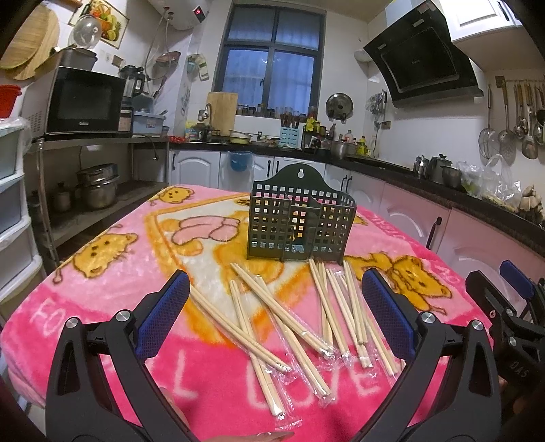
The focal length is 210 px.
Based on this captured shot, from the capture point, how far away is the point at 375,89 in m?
1.696

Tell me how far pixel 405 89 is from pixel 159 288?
1766mm

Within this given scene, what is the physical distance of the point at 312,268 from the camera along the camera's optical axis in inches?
12.81

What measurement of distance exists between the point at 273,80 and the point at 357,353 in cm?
241.8

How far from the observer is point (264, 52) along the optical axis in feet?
6.048

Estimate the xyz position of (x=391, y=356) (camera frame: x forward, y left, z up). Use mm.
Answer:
(163, -130, -153)

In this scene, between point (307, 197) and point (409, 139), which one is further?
point (409, 139)

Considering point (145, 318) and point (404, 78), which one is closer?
point (145, 318)

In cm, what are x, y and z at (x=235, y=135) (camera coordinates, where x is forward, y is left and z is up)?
(183.3, 34.2, 75.5)

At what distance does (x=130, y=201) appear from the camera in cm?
101.3

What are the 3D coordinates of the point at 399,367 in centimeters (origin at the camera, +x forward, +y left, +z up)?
(14.9, -13.6, -16.1)

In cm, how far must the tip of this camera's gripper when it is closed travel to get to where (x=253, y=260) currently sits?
22.0

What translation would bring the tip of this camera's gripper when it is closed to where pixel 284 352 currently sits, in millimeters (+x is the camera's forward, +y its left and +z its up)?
(47, -12, -101)

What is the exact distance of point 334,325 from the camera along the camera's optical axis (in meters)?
0.210

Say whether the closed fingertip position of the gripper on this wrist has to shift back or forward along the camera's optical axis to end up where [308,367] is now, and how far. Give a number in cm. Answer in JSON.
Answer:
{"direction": "forward", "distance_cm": 2.7}

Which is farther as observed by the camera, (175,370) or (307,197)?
(307,197)

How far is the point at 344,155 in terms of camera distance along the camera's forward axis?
157.6 centimetres

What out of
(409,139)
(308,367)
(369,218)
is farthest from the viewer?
(409,139)

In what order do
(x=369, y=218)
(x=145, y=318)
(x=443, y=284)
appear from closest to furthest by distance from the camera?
1. (x=145, y=318)
2. (x=443, y=284)
3. (x=369, y=218)

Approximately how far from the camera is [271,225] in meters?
0.338

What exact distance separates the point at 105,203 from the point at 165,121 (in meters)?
1.161

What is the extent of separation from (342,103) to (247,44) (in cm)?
127.7

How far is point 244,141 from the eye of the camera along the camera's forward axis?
1.775 m

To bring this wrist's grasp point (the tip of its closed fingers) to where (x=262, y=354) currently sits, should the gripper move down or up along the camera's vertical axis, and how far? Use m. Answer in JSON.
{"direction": "down", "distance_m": 0.093}

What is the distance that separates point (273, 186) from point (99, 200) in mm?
925

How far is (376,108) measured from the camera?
168.4 cm

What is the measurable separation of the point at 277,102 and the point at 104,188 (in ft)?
6.133
